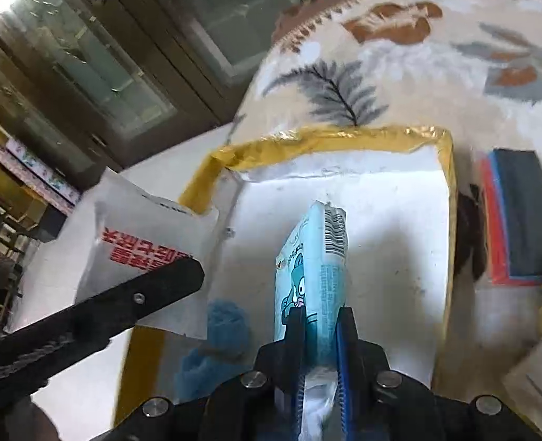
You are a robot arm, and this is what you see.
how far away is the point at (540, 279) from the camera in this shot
Approximately 0.113 m.

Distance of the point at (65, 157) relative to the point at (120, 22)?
It comes to 1.229 m.

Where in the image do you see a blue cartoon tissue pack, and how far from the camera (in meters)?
(311, 277), 0.120 m

